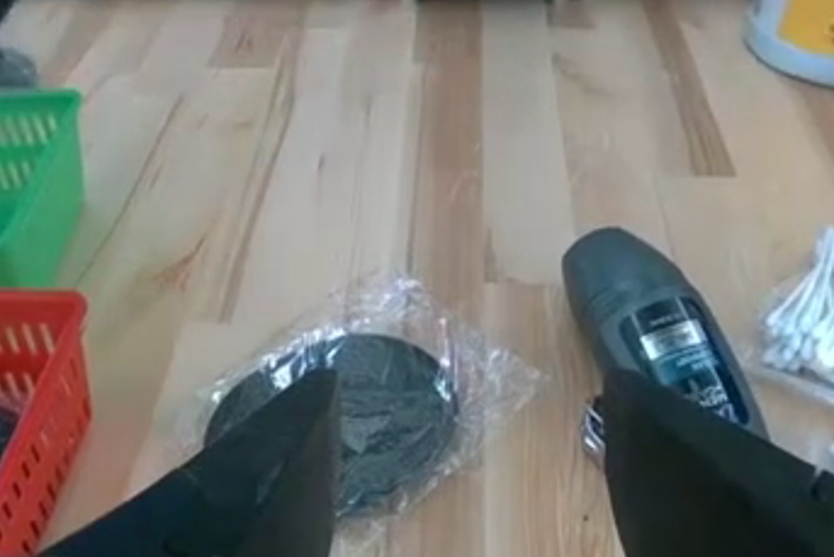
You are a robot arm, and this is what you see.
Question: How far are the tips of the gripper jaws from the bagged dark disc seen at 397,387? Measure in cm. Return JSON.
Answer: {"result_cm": 20.1}

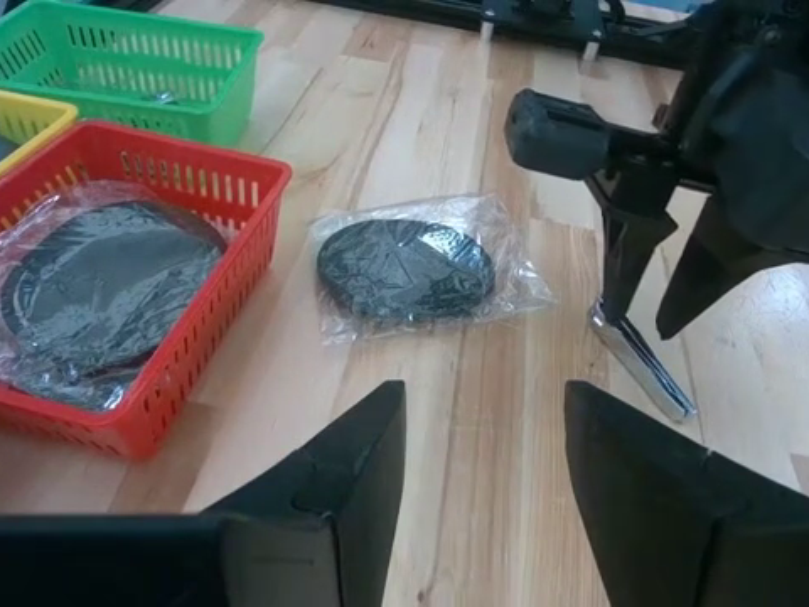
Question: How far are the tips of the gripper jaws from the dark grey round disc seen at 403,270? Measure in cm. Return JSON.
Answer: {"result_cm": 19.5}

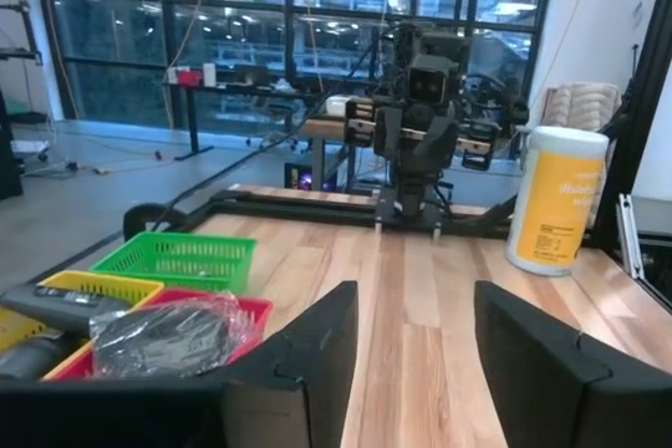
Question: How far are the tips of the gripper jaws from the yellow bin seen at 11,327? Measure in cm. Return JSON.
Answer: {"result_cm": 43.3}

